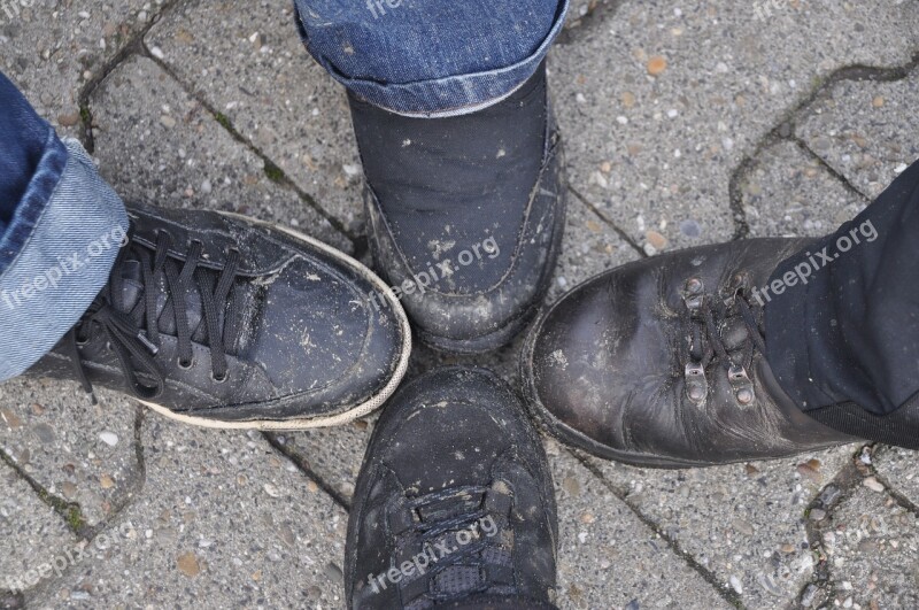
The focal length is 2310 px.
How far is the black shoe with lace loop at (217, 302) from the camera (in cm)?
115.9
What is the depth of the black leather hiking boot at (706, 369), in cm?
114.1
